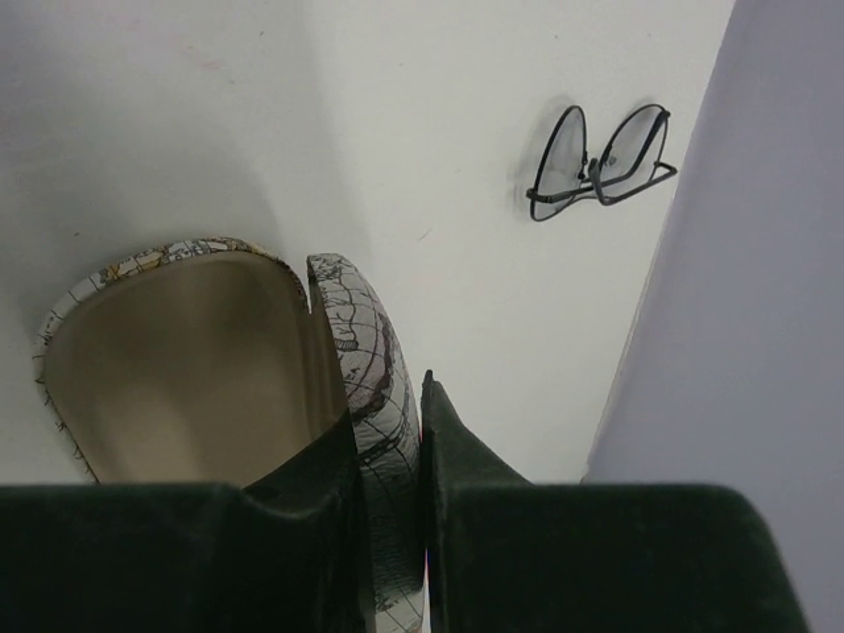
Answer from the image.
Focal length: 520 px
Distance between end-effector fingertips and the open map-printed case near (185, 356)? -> I estimate 5.8 cm.
